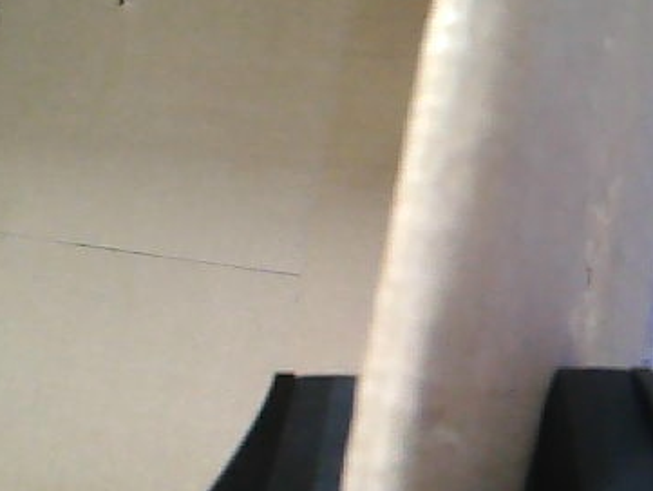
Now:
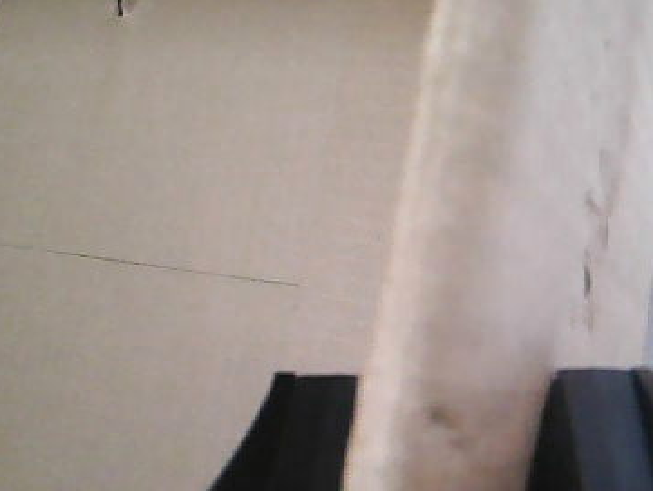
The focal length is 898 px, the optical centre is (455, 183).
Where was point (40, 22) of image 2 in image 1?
[41, 18]
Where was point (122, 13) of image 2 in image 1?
[123, 2]
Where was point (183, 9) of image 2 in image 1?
[184, 5]
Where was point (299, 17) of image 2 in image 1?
[299, 13]
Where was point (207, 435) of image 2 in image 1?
[206, 431]
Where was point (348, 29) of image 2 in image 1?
[348, 26]
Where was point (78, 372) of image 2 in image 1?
[78, 367]
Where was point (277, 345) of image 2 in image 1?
[279, 336]
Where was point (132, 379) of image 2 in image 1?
[132, 375]
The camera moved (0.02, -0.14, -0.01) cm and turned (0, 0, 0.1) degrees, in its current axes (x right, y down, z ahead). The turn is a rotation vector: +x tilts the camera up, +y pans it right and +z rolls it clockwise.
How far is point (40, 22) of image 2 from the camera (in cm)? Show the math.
Match in image 1: (41, 18)
Lens distortion: small
With the camera's turn undone = (41, 18) rotated by (0, 0, -0.1) degrees = (41, 19)
Shift in y = 19 - 22 = -3 px, too small to triangulate
Depth ~ 41.9 cm
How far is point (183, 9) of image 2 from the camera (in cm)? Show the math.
Match in image 1: (184, 5)
Lens distortion: small
With the camera's turn undone = (184, 5) rotated by (0, 0, -0.1) degrees = (184, 5)
Shift in y = 5 - 9 = -4 px, too small to triangulate
Depth ~ 40.0 cm
